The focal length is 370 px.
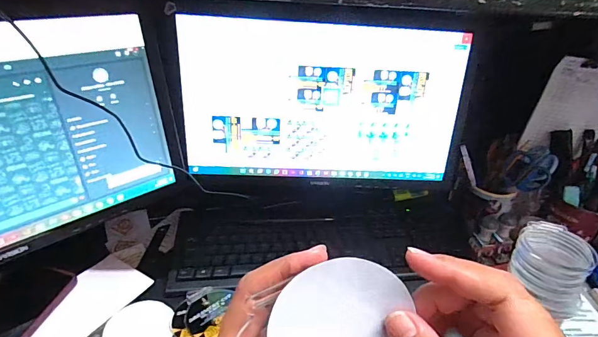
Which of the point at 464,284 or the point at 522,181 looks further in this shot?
the point at 522,181

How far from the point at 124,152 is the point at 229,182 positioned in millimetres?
160

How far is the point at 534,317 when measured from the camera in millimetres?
149

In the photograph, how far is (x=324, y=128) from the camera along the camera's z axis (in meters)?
0.578

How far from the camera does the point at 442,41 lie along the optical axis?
53.7 cm

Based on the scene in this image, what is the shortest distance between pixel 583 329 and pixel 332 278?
0.500 metres

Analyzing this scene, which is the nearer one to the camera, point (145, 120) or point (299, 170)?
point (145, 120)

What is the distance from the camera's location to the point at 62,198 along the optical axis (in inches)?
18.65

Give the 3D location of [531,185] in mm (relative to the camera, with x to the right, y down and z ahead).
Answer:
(376, 27, 585)

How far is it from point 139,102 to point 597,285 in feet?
2.300

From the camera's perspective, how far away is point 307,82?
55.2cm

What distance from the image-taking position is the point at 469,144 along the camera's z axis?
0.664 metres

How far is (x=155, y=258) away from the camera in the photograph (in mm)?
567

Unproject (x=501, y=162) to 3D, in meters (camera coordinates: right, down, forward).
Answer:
(0.348, -0.010, 0.623)

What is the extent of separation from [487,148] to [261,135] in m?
0.394

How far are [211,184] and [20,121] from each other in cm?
25.0

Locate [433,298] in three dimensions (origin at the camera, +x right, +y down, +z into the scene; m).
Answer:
(0.067, 0.065, 0.182)

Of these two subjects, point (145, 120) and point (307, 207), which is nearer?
point (145, 120)

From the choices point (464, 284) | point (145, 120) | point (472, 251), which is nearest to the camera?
point (464, 284)

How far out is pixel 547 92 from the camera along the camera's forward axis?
0.555 meters

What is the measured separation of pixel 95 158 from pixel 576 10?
529mm

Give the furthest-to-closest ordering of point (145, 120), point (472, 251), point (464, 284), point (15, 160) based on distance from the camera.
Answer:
point (472, 251), point (145, 120), point (15, 160), point (464, 284)

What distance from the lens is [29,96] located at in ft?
1.429
